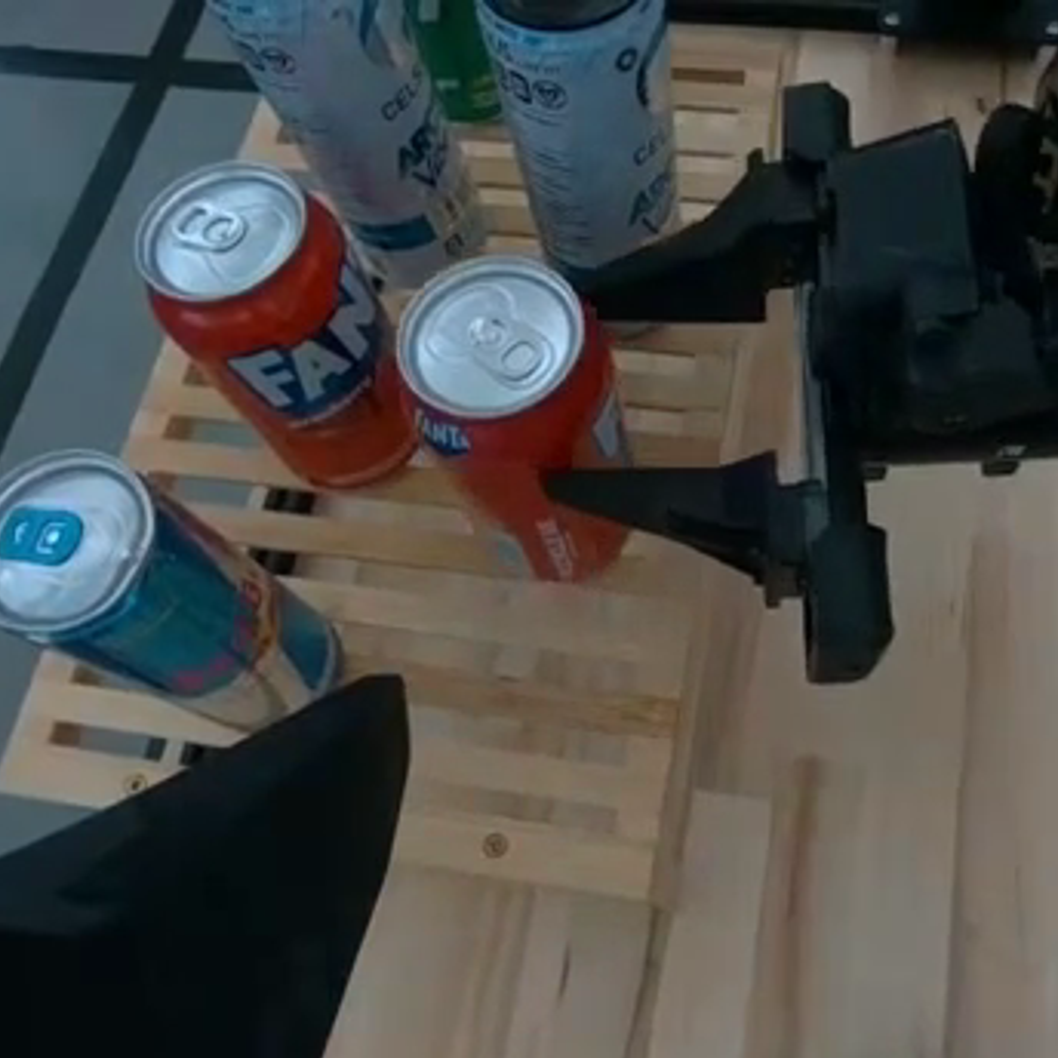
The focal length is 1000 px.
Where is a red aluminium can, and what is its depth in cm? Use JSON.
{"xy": [262, 296], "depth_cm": 29.9}
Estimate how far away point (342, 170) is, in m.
0.37
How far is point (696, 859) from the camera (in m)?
0.51
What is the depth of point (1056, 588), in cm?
54.4
